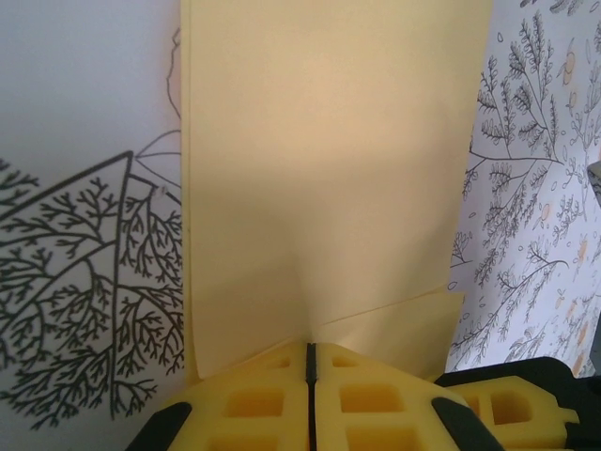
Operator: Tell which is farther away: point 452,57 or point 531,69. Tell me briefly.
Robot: From the camera's viewpoint, the farther of point 452,57 and point 531,69 is point 531,69.
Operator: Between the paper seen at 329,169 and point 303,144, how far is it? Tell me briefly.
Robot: Point 303,144 and the paper seen at 329,169 sit about 1.0 centimetres from each other.
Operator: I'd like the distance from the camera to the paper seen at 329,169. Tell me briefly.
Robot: From the viewpoint of this photo, the paper seen at 329,169 is 8.5 centimetres away.
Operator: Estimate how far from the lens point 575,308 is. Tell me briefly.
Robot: The estimated depth of point 575,308 from the camera is 27.1 centimetres.
